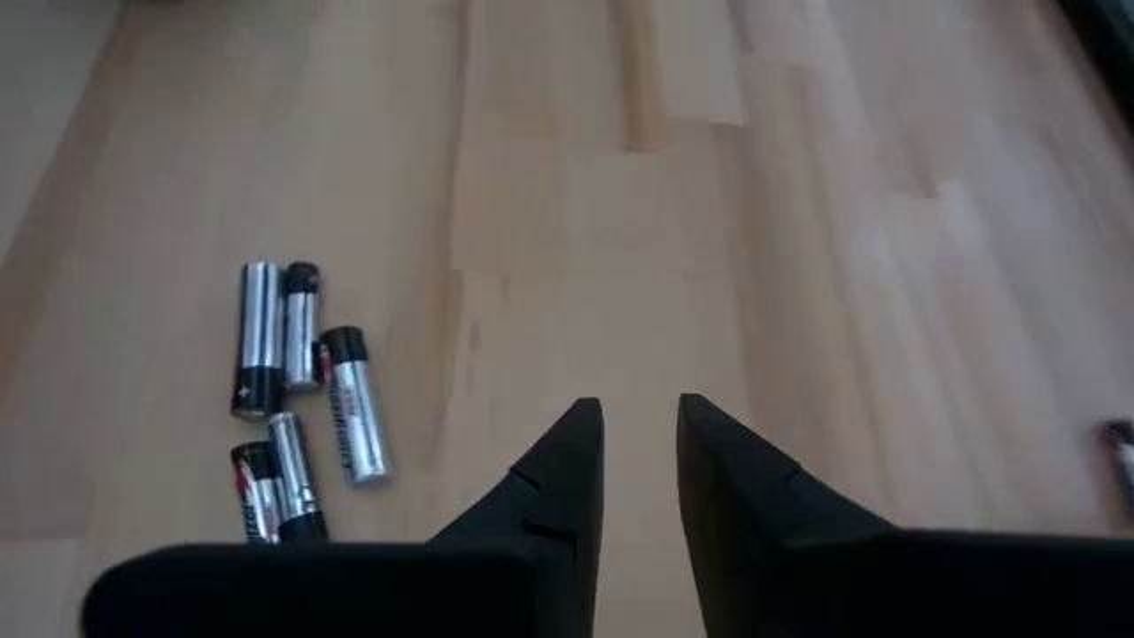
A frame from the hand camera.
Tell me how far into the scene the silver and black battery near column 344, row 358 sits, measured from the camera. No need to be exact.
Approx. 7 in
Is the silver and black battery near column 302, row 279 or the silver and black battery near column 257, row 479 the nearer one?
The silver and black battery near column 257, row 479
